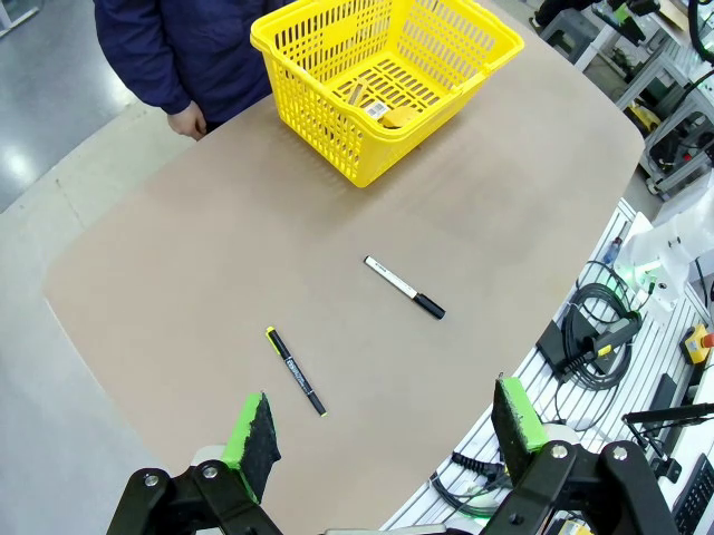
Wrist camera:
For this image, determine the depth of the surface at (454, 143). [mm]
The camera is 669 mm from the surface at (454, 143).

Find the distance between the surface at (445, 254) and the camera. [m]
Estimated at 0.597 m.

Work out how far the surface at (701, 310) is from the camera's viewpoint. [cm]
Estimated at 86.0 cm.

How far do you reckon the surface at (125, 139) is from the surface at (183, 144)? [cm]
Straight line: 29.3 cm.

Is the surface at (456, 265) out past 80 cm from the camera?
Nope.

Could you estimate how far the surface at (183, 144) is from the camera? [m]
About 1.571 m.

